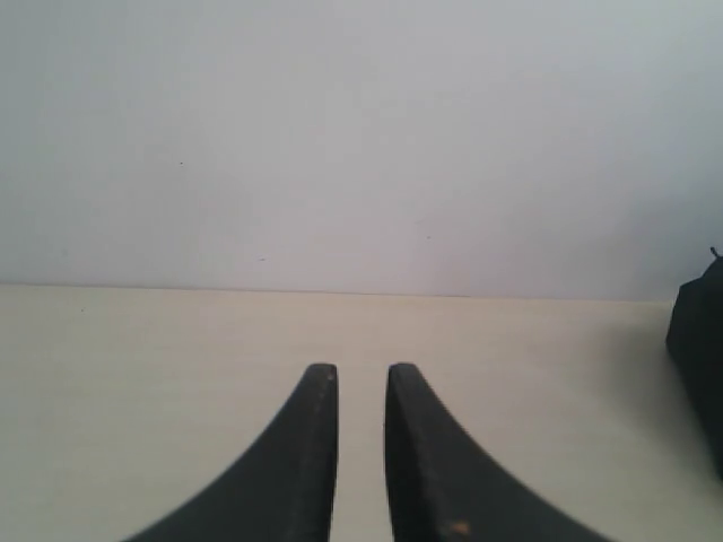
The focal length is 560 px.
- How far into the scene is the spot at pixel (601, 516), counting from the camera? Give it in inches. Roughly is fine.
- 16 inches.
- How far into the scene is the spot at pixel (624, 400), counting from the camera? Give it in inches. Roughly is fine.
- 21 inches.
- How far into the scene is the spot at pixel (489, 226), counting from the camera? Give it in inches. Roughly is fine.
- 27 inches.
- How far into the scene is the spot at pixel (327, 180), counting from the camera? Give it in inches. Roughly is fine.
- 27 inches.
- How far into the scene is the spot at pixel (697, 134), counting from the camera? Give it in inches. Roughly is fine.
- 26 inches.
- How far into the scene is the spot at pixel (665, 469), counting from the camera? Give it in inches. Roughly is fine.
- 17 inches.
